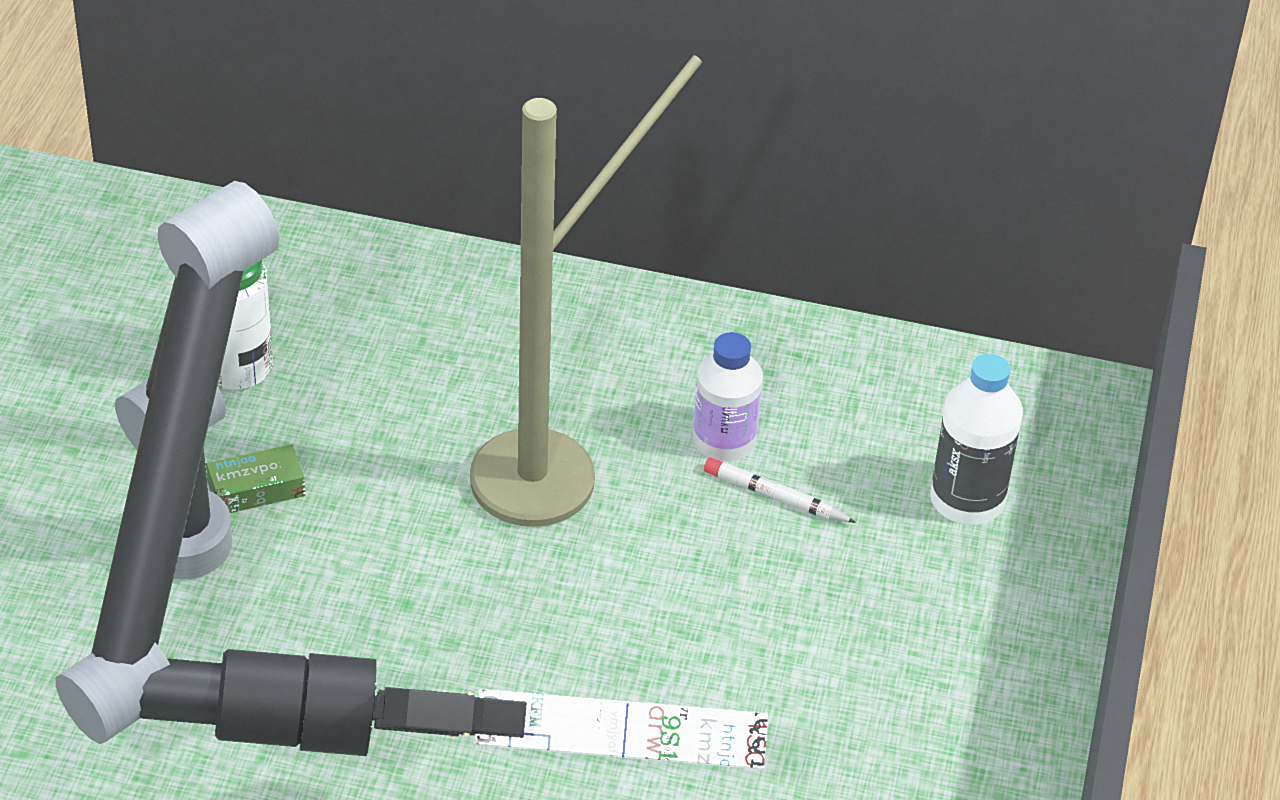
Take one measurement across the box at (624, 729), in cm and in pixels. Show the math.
True size ≈ 16.7 cm
Edge pixels: (525, 721), (765, 741)
Size in the image = √((765 − 525)² + (741 − 721)²) = 241 px
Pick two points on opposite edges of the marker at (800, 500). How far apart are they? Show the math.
True size ≈ 13.3 cm
Edge pixels: (705, 463), (855, 522)
Size in the image = √((855 − 705)² + (522 − 463)²) = 161 px
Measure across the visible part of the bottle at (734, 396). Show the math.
True size ≈ 5.2 cm
Edge pixels: (696, 393), (760, 399)
Size in the image = √((760 − 696)² + (399 − 393)²) = 64 px
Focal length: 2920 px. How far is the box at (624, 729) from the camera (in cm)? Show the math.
Distance from the camera = focal length × true size / size in the image = 2920 × 16.7 / 241 = 202.3 cm
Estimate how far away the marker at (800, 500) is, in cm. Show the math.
Distance from the camera = focal length × true size / size in the image = 2920 × 13.3 / 161 = 241.2 cm
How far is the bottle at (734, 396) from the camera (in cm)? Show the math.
Distance from the camera = focal length × true size / size in the image = 2920 × 5.2 / 64 = 237.2 cm
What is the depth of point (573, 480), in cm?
237.0
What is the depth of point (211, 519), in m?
2.298
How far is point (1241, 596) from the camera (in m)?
3.465
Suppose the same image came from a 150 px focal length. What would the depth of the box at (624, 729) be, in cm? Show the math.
Distance from the camera = focal length × true size / size in the image = 150 × 16.7 / 241 = 10.4 cm
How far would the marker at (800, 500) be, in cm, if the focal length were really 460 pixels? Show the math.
Distance from the camera = focal length × true size / size in the image = 460 × 13.3 / 161 = 38.0 cm
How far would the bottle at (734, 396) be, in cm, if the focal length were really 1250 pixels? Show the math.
Distance from the camera = focal length × true size / size in the image = 1250 × 5.2 / 64 = 101.6 cm
